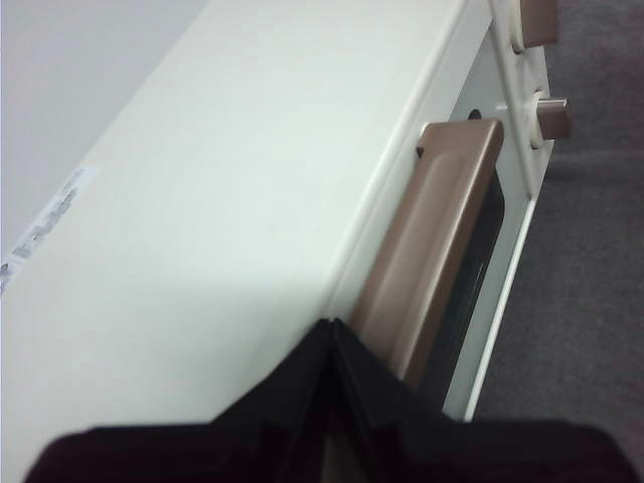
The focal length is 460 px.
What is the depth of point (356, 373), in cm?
9.6
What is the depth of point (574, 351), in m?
0.285
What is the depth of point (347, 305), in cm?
14.6
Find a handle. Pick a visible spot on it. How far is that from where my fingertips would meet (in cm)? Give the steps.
Where the fingertips would meet: at (333, 351), depth ≈ 12.3 cm
Handle: at (396, 316), depth ≈ 13.6 cm
Forward = object depth − fingertip depth = 13.6 − 12.3 = 1.3 cm
Right of the fingertips ≈ 1.9 cm
Down from the fingertips ≈ -0.7 cm
Total distance = √(forward² + right² + down²) = √(1.3² + 1.9² + (-0.7)²) = 2.4 cm
